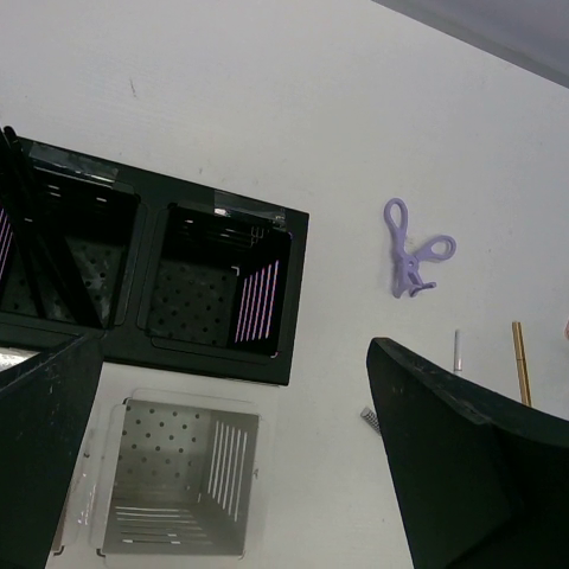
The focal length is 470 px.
lateral delta fingertips to the gold stick seen at 515,325
Use cm. A rough figure will do.
Should be 28 cm right.
If we only count the gripper's forward direction, how far is the gold stick seen at 515,325 from the fingertips in cm? A rough figure will do.
20 cm forward.
